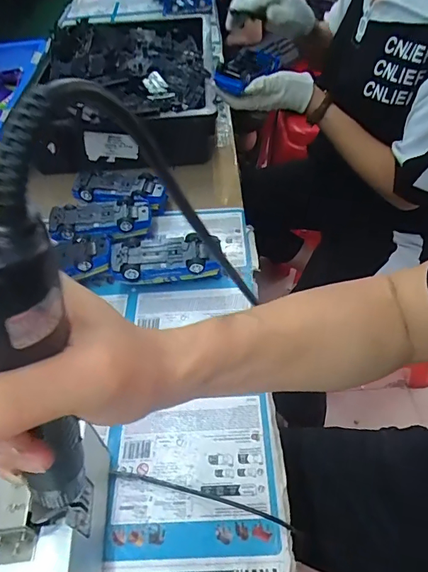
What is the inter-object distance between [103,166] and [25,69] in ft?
1.106

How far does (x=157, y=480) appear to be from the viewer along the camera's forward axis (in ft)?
1.247

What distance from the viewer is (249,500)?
365mm

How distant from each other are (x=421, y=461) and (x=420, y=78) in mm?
492

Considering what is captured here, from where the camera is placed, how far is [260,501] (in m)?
0.364

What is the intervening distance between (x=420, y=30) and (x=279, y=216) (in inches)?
21.87

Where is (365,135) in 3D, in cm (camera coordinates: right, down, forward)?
(23.7, -23.5, 67.8)

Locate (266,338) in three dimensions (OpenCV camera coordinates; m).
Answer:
(0.033, 0.033, 0.273)

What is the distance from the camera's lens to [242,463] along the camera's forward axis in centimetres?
38.7

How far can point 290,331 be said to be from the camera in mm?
291

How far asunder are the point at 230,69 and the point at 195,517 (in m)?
0.603

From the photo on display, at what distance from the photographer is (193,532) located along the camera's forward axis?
1.159 feet

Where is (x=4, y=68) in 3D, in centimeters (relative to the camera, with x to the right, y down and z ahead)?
(-42.6, -44.2, 87.9)

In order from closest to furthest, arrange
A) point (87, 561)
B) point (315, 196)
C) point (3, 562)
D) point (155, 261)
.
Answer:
point (3, 562) → point (87, 561) → point (155, 261) → point (315, 196)

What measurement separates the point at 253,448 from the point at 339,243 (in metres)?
0.644

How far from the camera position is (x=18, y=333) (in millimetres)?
141

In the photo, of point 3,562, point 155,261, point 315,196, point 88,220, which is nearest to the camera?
point 3,562

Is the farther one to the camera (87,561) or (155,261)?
(155,261)

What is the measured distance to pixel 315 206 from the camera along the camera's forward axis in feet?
3.385

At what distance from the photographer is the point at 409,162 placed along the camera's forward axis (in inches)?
24.11

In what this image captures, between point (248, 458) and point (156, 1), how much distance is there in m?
1.580

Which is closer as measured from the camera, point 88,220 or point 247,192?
point 88,220

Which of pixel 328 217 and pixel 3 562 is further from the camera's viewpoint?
pixel 328 217
